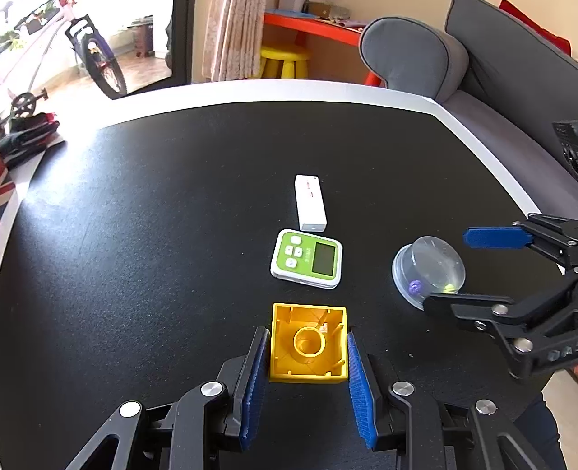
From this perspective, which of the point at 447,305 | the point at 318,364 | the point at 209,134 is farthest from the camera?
the point at 209,134

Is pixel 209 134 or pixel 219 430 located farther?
pixel 209 134

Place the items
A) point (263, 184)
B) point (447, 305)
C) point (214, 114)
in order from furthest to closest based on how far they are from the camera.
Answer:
point (214, 114), point (263, 184), point (447, 305)

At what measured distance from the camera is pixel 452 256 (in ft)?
0.62

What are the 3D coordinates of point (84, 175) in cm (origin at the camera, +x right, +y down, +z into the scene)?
(-21.7, -7.1, 23.3)

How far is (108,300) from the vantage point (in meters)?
0.16

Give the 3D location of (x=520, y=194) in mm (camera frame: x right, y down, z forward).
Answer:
(382, -83, 342)

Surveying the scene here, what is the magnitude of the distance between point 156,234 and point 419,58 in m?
0.64

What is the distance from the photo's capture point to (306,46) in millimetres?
1357

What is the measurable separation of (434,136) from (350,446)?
0.43 m

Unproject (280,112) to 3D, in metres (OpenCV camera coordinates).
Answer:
(-0.013, -0.162, 0.340)

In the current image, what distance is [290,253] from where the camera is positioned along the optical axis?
0.19 meters

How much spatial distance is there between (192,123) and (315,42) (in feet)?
4.70

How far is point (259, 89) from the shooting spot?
1.257 feet

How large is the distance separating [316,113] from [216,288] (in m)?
0.28

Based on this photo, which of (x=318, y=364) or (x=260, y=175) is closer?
(x=318, y=364)

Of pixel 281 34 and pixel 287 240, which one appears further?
pixel 281 34

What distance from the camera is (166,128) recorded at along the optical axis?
11.50 inches

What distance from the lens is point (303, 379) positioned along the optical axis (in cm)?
9.6

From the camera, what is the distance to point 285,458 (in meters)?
0.11

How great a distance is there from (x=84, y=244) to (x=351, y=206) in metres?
0.23

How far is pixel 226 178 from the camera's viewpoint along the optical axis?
0.801 feet

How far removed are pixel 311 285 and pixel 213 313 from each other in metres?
0.07
